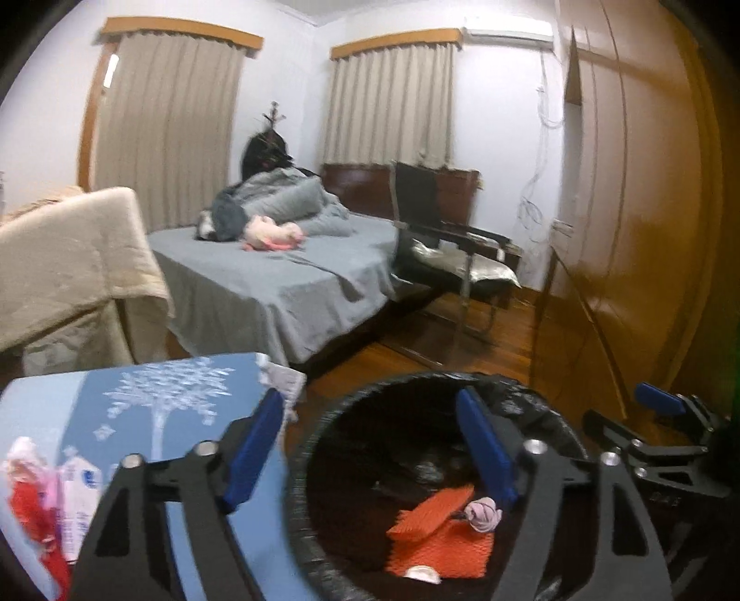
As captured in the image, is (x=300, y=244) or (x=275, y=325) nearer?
(x=275, y=325)

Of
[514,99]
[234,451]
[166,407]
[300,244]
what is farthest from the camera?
[514,99]

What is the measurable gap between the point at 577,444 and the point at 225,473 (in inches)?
13.85

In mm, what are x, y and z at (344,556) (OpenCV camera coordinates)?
(-25, 233, 199)

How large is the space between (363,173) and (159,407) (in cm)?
280.8

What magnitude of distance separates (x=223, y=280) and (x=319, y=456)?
0.834m

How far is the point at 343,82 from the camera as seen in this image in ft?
7.600

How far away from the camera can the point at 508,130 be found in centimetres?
183.1

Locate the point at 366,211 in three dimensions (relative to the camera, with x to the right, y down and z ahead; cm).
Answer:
(-3.7, -104.8, 273.6)

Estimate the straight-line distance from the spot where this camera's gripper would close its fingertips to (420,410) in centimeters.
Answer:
27.7

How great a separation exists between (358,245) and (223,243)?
0.727m

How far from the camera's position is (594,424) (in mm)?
125

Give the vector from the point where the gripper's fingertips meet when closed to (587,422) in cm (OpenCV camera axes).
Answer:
(13.8, 3.3, 0.2)

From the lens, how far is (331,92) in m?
2.416

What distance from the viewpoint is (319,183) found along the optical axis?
5.034 feet

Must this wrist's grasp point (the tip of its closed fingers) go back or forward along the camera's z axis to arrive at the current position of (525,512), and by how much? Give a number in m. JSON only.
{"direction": "back", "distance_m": 0.082}

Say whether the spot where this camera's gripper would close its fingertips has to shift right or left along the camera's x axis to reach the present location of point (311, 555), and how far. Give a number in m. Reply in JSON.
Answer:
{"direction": "left", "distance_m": 0.045}

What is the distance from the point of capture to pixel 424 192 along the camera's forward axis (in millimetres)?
1376

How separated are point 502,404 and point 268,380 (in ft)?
1.184

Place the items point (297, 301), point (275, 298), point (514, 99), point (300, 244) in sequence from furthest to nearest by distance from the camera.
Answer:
point (514, 99), point (300, 244), point (297, 301), point (275, 298)

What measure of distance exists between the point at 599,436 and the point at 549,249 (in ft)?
7.783

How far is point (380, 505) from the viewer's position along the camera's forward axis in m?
0.314

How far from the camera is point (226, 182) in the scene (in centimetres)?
239.4

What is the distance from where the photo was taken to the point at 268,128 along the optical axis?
2.452m

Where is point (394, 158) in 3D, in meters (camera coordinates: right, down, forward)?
(0.224, -1.488, 2.384)

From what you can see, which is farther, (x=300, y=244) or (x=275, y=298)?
(x=300, y=244)

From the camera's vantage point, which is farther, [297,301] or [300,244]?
[300,244]
